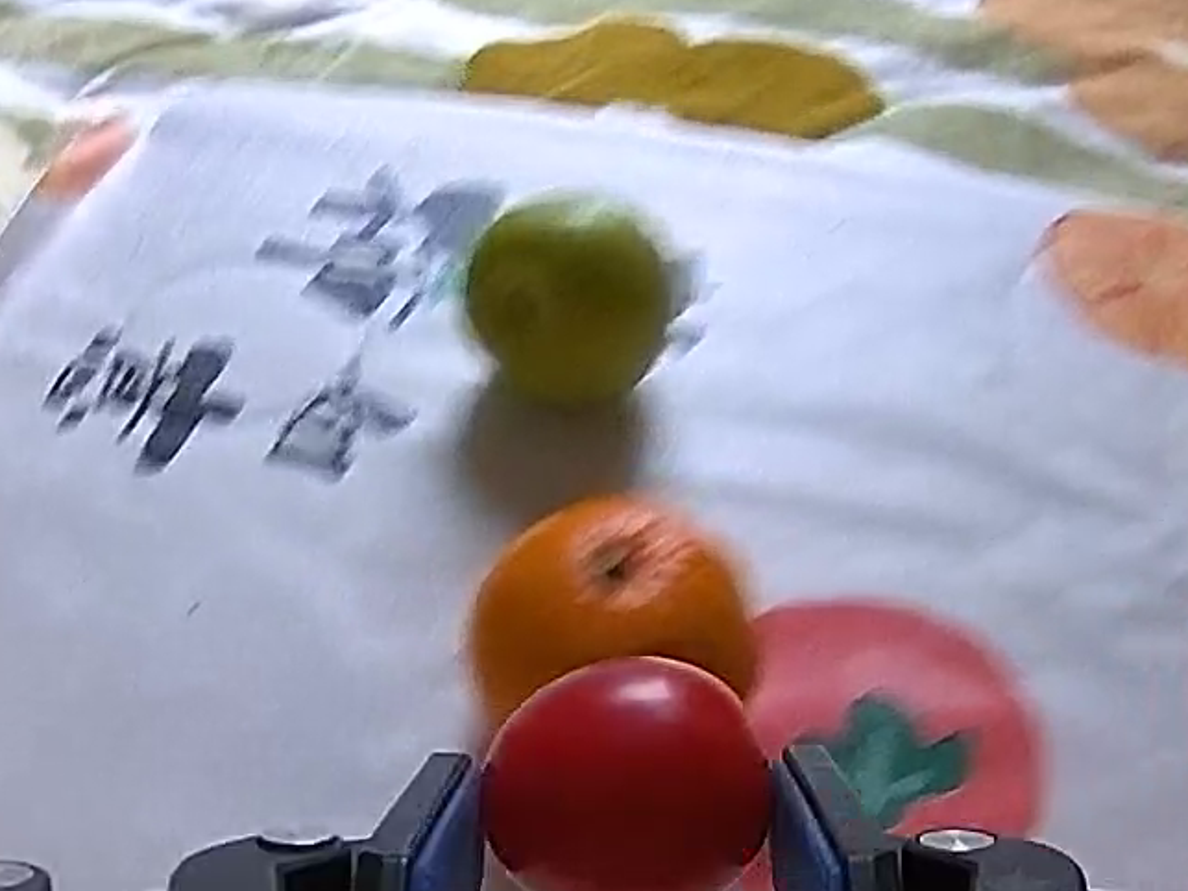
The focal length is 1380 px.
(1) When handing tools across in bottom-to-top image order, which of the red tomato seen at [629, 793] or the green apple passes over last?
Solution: The green apple
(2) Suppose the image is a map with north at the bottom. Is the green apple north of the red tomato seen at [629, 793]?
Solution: No
